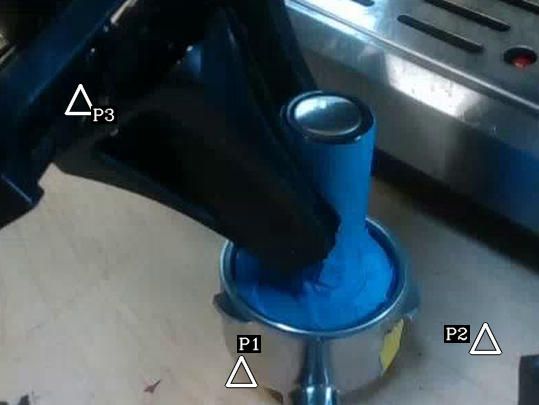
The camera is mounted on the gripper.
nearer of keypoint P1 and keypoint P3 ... Keypoint P3.
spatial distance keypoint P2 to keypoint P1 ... 8.2 centimetres.
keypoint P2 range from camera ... 27.7 centimetres.
